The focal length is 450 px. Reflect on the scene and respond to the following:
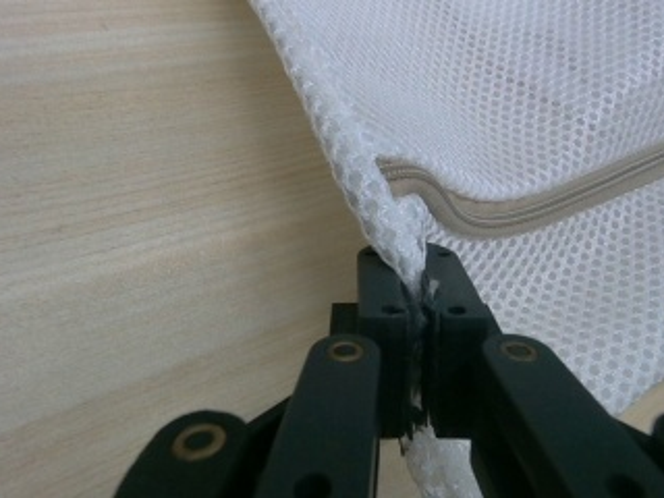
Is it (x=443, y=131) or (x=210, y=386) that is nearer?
(x=210, y=386)

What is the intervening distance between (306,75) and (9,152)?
0.249 feet

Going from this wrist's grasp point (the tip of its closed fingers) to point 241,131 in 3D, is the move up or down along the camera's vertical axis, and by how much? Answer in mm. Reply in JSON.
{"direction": "up", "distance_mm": 44}

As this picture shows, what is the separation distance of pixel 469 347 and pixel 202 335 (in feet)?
0.235

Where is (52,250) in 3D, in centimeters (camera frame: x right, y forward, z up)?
(-6.7, 11.3, 0.0)

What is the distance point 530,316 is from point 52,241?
13.0cm

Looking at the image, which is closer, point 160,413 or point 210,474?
point 210,474

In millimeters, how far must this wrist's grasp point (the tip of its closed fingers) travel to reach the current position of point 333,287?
30

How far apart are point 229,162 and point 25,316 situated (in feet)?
0.211

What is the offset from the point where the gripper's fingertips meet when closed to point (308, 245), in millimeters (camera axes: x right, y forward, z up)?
(-26, 25, 8)

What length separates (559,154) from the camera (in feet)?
0.548

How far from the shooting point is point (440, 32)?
17.8 cm

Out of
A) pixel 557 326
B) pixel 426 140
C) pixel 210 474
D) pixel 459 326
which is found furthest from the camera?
pixel 426 140

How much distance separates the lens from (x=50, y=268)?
112mm

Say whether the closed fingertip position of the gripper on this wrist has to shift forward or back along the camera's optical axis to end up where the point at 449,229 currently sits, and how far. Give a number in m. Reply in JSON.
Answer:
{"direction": "forward", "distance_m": 0.021}

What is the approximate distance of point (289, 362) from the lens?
4.86 inches

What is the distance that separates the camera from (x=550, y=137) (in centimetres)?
16.9

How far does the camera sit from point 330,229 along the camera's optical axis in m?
0.142

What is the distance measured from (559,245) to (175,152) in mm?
131

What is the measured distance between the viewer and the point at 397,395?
0.077 metres

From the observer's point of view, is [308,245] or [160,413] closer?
[160,413]

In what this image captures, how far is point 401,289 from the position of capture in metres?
0.086

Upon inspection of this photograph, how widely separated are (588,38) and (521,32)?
29mm

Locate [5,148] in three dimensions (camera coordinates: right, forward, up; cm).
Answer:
(-8.1, 11.8, 2.5)

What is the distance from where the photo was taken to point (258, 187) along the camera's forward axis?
13.8cm

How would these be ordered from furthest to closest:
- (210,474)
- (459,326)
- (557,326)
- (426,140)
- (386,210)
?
(426,140)
(557,326)
(386,210)
(459,326)
(210,474)

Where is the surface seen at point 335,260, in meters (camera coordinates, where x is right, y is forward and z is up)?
(0.001, 0.139, -0.004)
